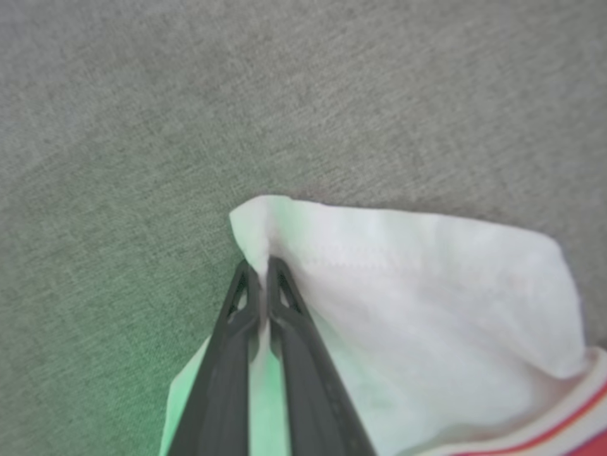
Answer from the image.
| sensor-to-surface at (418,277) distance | 0.102 m |
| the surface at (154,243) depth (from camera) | 0.097 m |
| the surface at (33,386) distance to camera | 0.100 m |
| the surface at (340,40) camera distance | 0.097 m |
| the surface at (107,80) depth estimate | 0.090 m |
